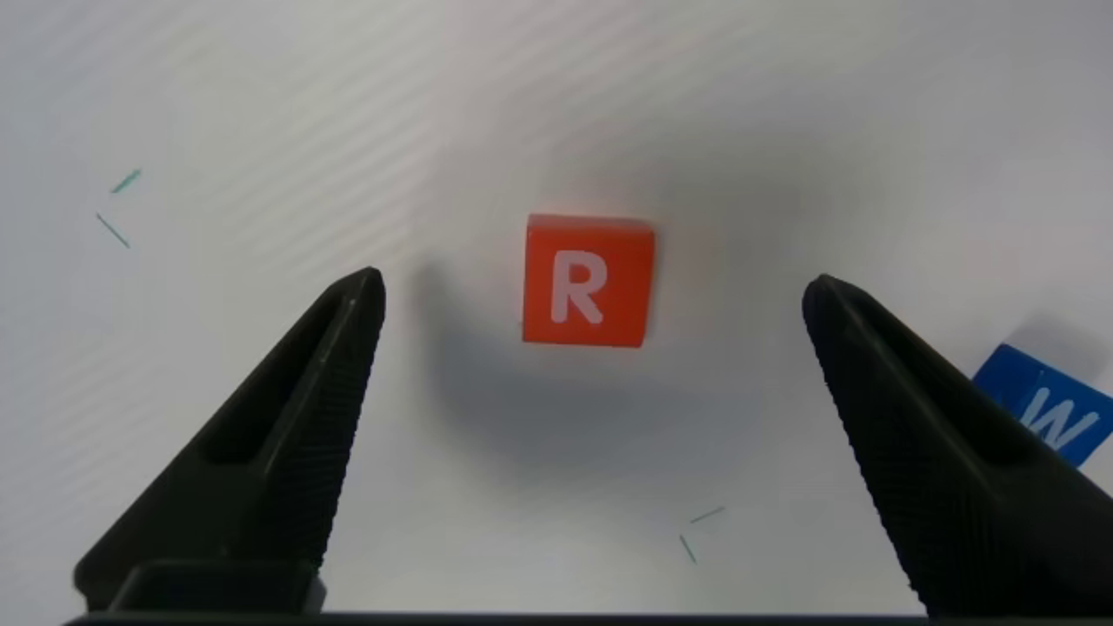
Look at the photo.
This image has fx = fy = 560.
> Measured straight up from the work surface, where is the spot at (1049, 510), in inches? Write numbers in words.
Three inches
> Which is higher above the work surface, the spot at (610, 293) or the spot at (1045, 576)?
The spot at (1045, 576)
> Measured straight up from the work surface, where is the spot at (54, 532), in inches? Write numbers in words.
Zero inches
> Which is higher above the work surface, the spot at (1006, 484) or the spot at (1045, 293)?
The spot at (1006, 484)
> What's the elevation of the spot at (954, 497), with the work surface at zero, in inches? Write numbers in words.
Three inches
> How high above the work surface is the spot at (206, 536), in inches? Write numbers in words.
Three inches
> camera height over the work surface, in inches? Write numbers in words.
Six inches
